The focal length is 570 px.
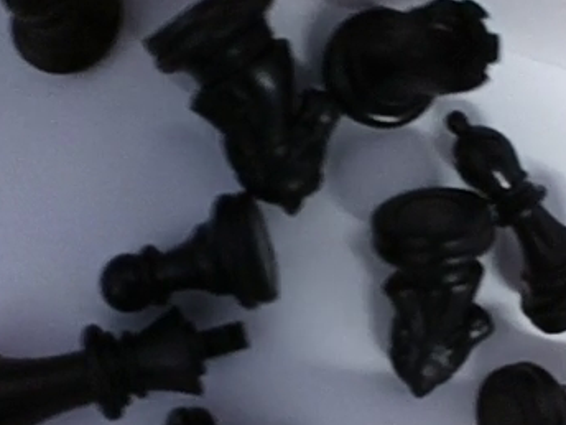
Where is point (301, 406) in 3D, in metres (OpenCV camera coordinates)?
(0.003, 0.031, 0.086)

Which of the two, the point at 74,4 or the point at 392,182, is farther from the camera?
the point at 392,182

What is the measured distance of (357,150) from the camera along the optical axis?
0.275 feet

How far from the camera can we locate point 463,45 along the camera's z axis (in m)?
0.059

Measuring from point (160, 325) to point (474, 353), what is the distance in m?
0.053

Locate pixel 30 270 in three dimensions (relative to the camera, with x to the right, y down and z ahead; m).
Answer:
(-0.037, 0.008, 0.077)

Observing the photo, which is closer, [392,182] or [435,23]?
[435,23]

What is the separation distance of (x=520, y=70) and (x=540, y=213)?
25 millimetres

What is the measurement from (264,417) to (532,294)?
0.154ft

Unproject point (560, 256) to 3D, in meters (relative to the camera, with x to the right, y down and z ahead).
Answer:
(0.042, 0.006, 0.079)

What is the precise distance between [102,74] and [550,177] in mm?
74

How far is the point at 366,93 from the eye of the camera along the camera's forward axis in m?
0.075

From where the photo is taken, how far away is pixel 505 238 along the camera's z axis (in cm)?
8.8

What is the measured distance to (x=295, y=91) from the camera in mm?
75

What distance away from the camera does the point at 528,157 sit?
8.9 cm

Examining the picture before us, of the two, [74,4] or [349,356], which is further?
[349,356]

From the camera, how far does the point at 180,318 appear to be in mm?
75

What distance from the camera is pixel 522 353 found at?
9.3cm

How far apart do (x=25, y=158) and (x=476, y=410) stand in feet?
0.277

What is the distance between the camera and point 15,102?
0.074m
